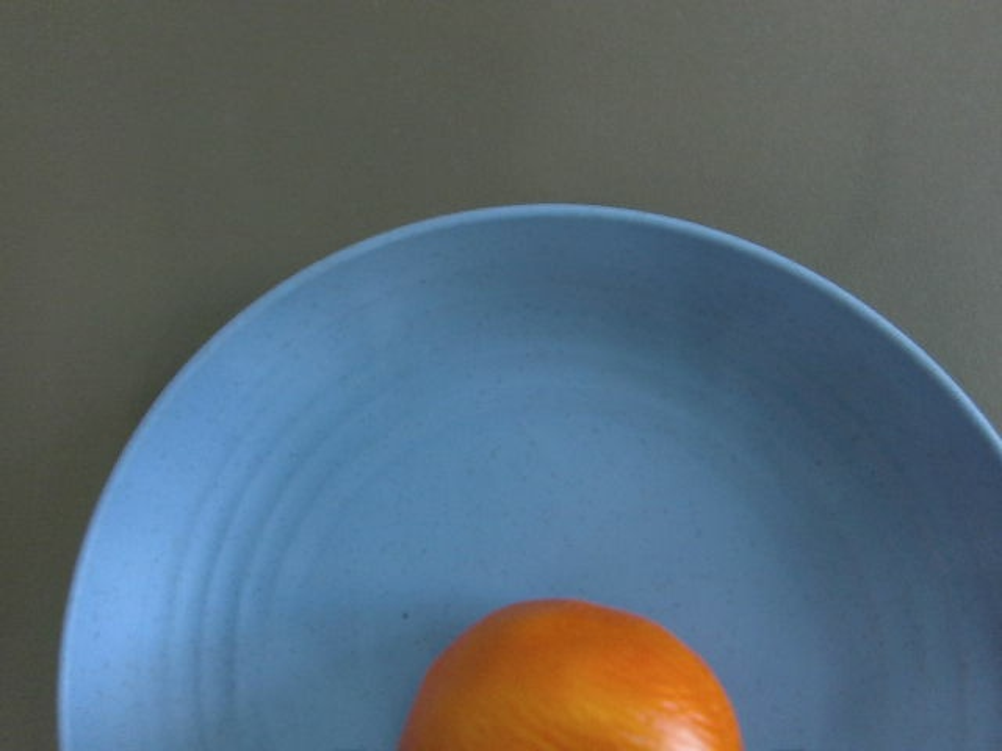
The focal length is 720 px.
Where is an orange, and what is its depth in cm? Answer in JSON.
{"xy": [551, 673], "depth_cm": 13.7}
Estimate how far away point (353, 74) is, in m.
0.199
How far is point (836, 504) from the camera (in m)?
0.172
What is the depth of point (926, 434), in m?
0.156
